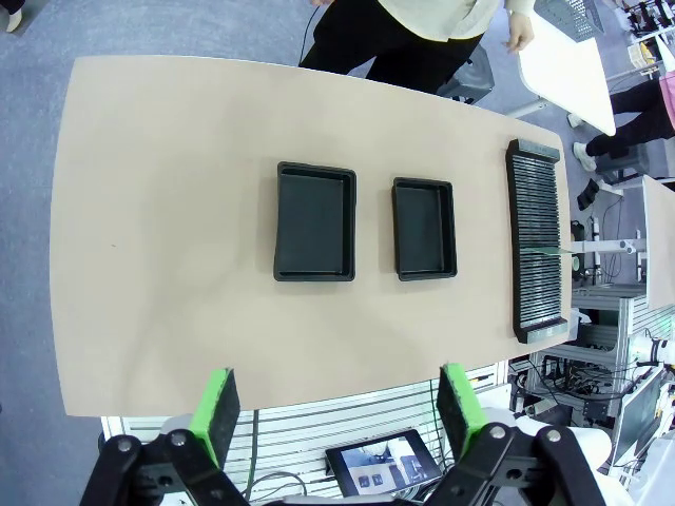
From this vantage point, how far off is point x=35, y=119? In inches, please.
42.7
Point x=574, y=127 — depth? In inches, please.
95.1
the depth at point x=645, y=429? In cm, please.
145.8
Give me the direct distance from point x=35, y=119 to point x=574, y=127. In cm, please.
333.3
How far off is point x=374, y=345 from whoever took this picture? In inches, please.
27.0
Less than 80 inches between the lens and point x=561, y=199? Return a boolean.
true
